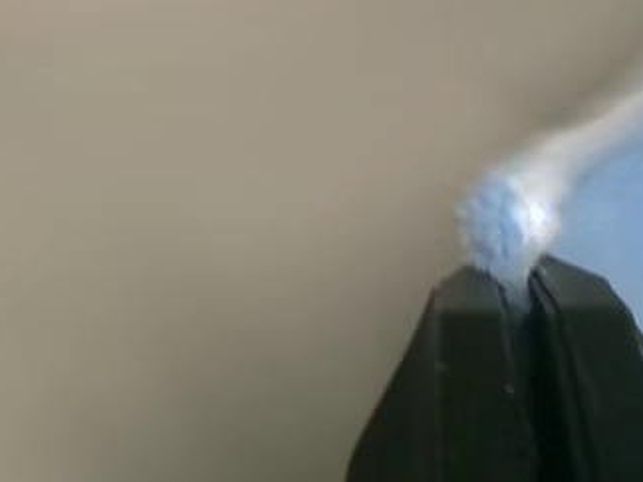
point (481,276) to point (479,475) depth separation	25 mm.
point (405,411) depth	69 mm.
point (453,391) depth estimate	67 mm.
